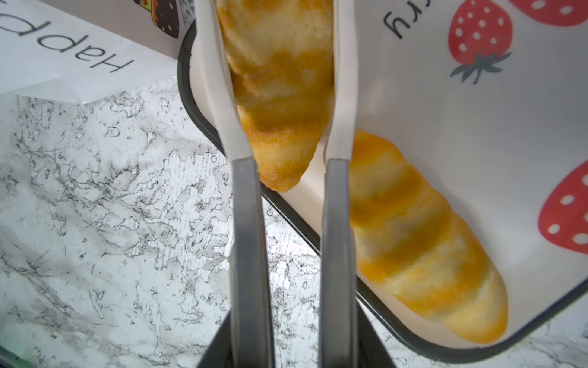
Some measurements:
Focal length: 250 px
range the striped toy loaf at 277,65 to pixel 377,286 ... 12.3 cm
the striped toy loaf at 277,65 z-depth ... 9.2 cm
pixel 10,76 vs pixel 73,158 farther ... pixel 73,158
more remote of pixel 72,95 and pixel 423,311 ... pixel 72,95
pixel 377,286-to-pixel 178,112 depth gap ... 4.8 cm
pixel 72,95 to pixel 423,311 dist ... 27.3 cm
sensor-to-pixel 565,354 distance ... 15.4 cm
